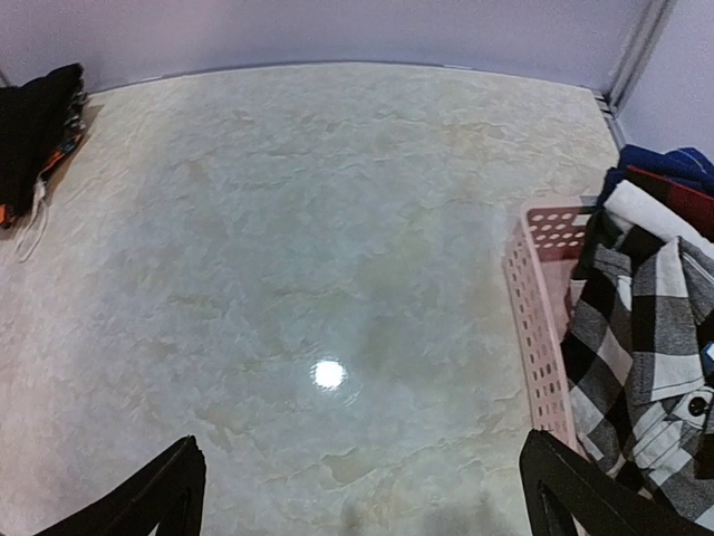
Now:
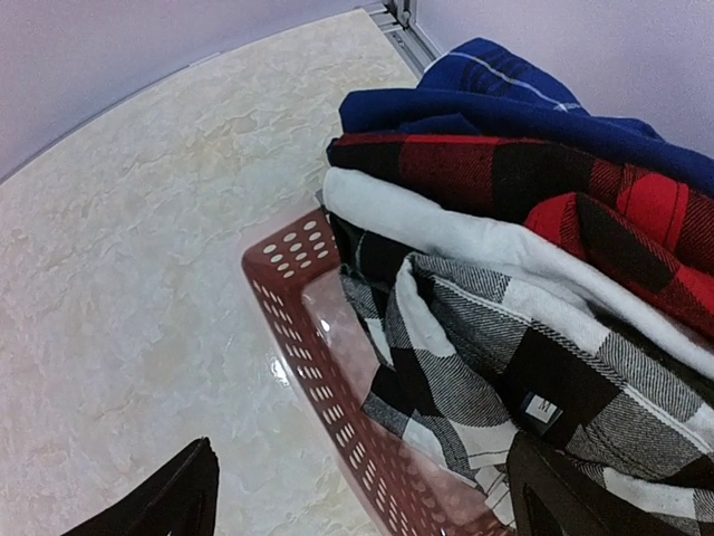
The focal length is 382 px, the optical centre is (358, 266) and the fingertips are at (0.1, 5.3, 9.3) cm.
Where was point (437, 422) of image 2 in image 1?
[644, 357]
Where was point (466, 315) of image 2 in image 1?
[695, 279]
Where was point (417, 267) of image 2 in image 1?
[681, 243]
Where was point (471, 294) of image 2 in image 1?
[701, 267]
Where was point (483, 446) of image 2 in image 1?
[675, 376]
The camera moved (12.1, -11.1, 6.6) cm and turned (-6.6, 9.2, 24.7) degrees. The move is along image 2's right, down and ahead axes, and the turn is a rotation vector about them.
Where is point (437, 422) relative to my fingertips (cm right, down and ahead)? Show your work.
Same point in image 1: (644, 357)
Lens distortion: too large to triangulate
Depth ≈ 16.0 cm
Right of the camera ≈ 3.6 cm
Down from the camera ≈ 7.0 cm
Offset = (right, down, depth) - fingertips = (3.6, 7.0, 16.0) - (0.1, 5.3, 9.3) = (3.5, 1.7, 6.7) cm
Between the fingers? no
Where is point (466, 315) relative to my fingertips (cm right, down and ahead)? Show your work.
Same point in image 1: (695, 279)
Lens distortion: too large to triangulate
Depth ≈ 13.2 cm
Right of the camera ≈ 3.9 cm
Down from the camera ≈ 1.8 cm
Offset = (right, down, depth) - fingertips = (3.9, 1.8, 13.2) - (0.1, 5.3, 9.3) = (3.8, -3.5, 3.9) cm
Between the fingers? no
